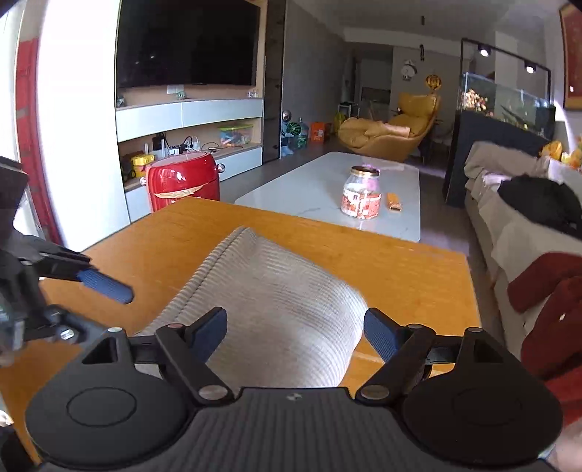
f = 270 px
Q1. What is the distance between the camera and pixel x=453, y=175?
1) 118 cm
2) 67 cm
3) 39 cm
4) 206 cm
A1. 4) 206 cm

Q2. Does pixel x=418, y=214 or pixel x=376, y=77 sit farther from the camera?
1) pixel x=418, y=214
2) pixel x=376, y=77
A2. 2) pixel x=376, y=77

Q3. Camera distance of pixel x=439, y=323?
1) 27 cm
2) 45 cm
3) 16 cm
4) 10 cm
A3. 1) 27 cm

Q4. Depth-wise, pixel x=216, y=76 or pixel x=283, y=170: which comes first?
1) pixel x=283, y=170
2) pixel x=216, y=76
A4. 2) pixel x=216, y=76

